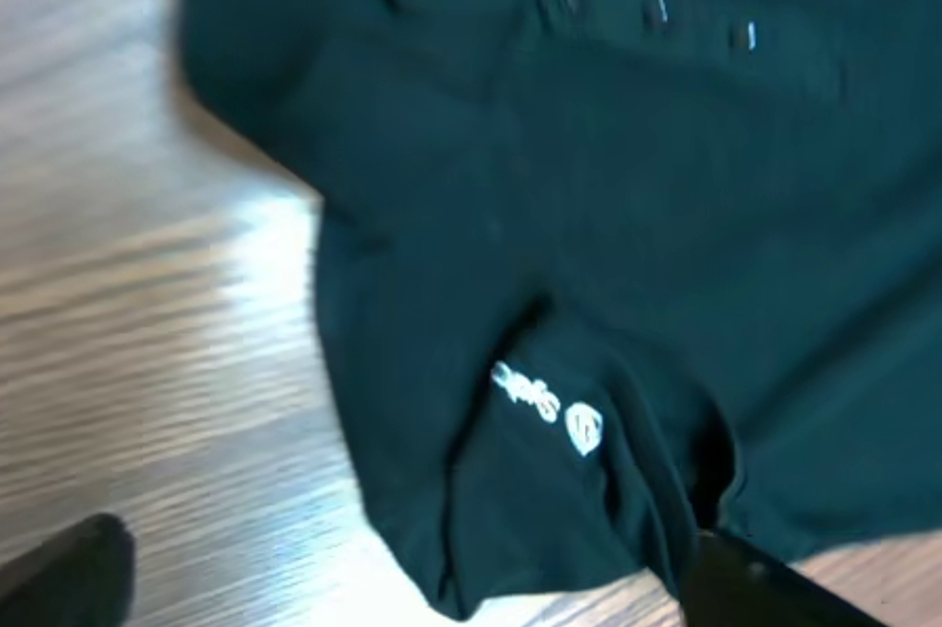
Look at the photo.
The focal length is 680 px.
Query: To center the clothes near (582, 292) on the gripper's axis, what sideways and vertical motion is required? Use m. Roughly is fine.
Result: To center the clothes near (582, 292) on the tool axis, the gripper moves 0.06 m to the right and 0.04 m down.
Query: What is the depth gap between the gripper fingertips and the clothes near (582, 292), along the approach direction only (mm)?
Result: 167 mm forward.
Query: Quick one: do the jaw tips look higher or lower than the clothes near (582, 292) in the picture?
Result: In the picture, the jaw tips appear lower than the clothes near (582, 292).
